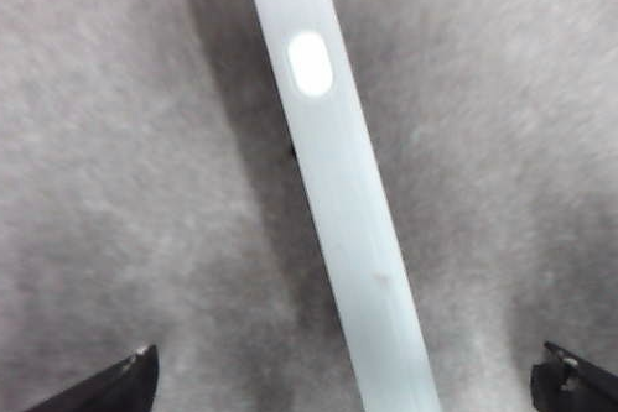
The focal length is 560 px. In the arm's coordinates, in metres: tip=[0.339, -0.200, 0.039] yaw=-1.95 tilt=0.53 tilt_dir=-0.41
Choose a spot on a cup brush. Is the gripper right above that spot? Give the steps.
Cup brush: pixel (353, 262)
Spot straight below the gripper: (353, 381)
Offset right in the image: about 0.001 m
Offset up in the image: about 0.030 m
Image right, in the arm's axes = (cos(yaw), sin(yaw)) = (cos(-1.95), sin(-1.95)) = (-0.370, -0.929)
Image up, in the arm's axes = (-sin(yaw), cos(yaw)) = (0.929, -0.370)
Move = offset right * image right + offset up * image up = 0.001 * (-0.370, -0.929) + 0.030 * (0.929, -0.370) = (0.028, -0.012) m
Goal = tip + move = (0.339, -0.200) + (0.028, -0.012) = (0.367, -0.212) m
Distance to move = sqrt(0.028^2 + (-0.012)^2) = 0.030 m
Lined up (within 0.02 m)? 0.030 >= 0.02, so no
